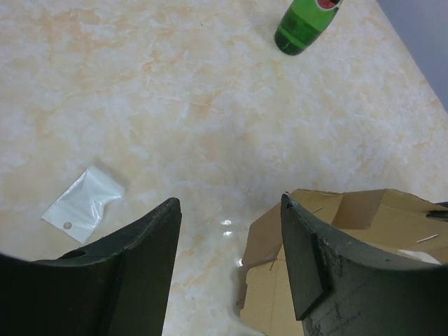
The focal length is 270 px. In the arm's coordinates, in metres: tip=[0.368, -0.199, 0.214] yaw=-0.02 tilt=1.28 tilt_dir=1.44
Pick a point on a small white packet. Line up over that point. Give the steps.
Small white packet: at (75, 213)
Where the gripper would land: (174, 244)
Error right in the picture ≈ -0.111 m
Error up in the picture ≈ 0.027 m
Picture right, in the arm's axes = (cos(yaw), sin(yaw)) = (cos(-0.02), sin(-0.02)) = (1.000, -0.020)
Picture up, in the arm's axes = (-sin(yaw), cos(yaw)) = (0.020, 1.000)
Move = error right * picture right + error up * picture up = -0.111 * (1.000, -0.020) + 0.027 * (0.020, 1.000) = (-0.110, 0.029) m
New position = tip + move = (0.368, -0.199) + (-0.110, 0.029) = (0.258, -0.170) m
Length of the move = sqrt((-0.110)^2 + 0.029^2) = 0.114 m
Lined up to begin with (within 0.02 m)? 0.114 >= 0.02, so no
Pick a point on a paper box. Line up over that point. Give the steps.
Paper box: at (386, 218)
Where the gripper would land: (174, 244)
Error right in the picture ≈ 0.196 m
Error up in the picture ≈ 0.020 m
Picture right, in the arm's axes = (cos(yaw), sin(yaw)) = (cos(-0.02), sin(-0.02)) = (1.000, -0.020)
Picture up, in the arm's axes = (-sin(yaw), cos(yaw)) = (0.020, 1.000)
Move = error right * picture right + error up * picture up = 0.196 * (1.000, -0.020) + 0.020 * (0.020, 1.000) = (0.196, 0.016) m
New position = tip + move = (0.368, -0.199) + (0.196, 0.016) = (0.564, -0.183) m
Length of the move = sqrt(0.196^2 + 0.016^2) = 0.197 m
Lined up to begin with (within 0.02 m)? 0.197 >= 0.02, so no
